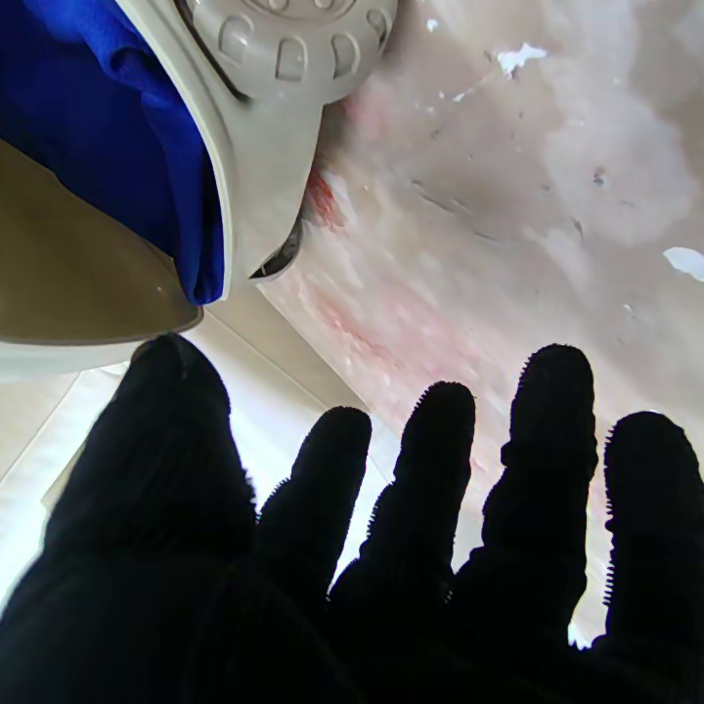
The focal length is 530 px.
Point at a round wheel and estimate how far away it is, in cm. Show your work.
Location: (293, 47)
Edges: (210, 52), (381, 52)
Size in pixels = 381 - 210 = 171 px
Physical size: about 4.5 cm
Distance = focal length * physical size / size in pixels = 530 * 4.5 / 171 = 13.9 cm
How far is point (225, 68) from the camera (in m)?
0.134
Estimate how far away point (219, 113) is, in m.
0.143
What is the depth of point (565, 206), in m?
0.155
